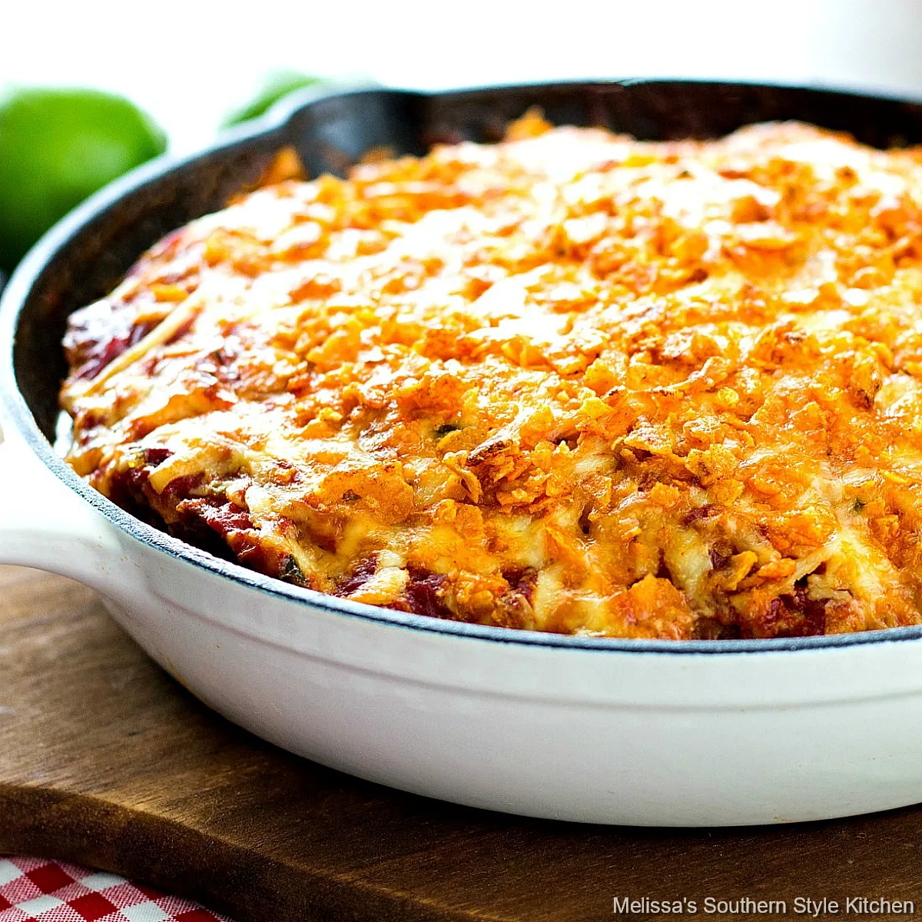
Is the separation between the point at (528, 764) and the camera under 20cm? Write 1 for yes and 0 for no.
0
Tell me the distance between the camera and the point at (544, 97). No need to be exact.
65cm
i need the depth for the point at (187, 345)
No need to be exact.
50cm
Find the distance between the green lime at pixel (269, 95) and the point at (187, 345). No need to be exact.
23cm
